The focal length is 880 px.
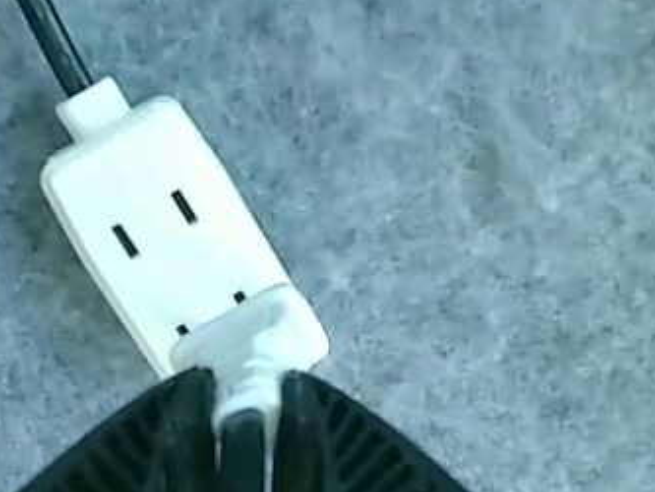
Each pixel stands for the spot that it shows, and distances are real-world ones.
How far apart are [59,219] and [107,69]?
3.1 cm

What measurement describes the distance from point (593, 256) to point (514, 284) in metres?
0.02

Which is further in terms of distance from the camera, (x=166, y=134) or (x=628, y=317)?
(x=628, y=317)

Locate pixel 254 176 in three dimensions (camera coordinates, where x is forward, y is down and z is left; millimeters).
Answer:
(174, -14, 14)

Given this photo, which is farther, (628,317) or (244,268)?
(628,317)

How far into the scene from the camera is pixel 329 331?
0.598 ft

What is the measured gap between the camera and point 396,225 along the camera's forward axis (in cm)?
17.9

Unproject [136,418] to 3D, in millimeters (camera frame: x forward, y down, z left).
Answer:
(113, 22, 24)

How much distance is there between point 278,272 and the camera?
6.35 inches

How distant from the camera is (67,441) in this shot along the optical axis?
7.12 inches

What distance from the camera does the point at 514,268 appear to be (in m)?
0.18

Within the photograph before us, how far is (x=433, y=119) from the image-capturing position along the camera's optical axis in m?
0.18

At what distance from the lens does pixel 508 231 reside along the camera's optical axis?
0.18 m

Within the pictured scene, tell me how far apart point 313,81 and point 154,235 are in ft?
0.14

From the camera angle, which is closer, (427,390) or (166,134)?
(166,134)

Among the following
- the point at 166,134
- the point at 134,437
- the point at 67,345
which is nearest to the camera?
the point at 134,437

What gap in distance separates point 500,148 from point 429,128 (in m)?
0.01

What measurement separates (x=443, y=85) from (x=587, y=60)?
0.096 ft

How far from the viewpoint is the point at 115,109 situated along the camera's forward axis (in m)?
0.16

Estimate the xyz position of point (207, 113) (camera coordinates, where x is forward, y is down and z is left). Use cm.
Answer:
(17.0, -2.6, 2.3)

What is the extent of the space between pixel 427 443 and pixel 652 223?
66mm

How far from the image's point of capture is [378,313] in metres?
0.18

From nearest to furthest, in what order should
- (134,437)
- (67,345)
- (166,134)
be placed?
(134,437)
(166,134)
(67,345)
